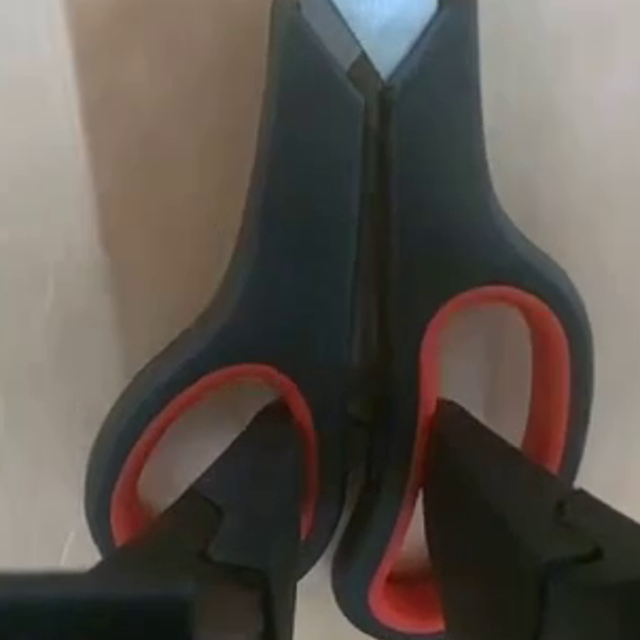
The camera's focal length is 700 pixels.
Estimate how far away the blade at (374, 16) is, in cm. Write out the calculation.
Actual size ≈ 1.5 cm
Edge pixels: (306, 16), (433, 16)
Size in pixels = 433 − 306 = 127 px
Distance = focal length × actual size / size in pixels = 700 × 1.5 / 127 = 8.3 cm
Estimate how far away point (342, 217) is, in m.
0.086
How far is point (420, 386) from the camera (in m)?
0.095
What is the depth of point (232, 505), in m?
0.071
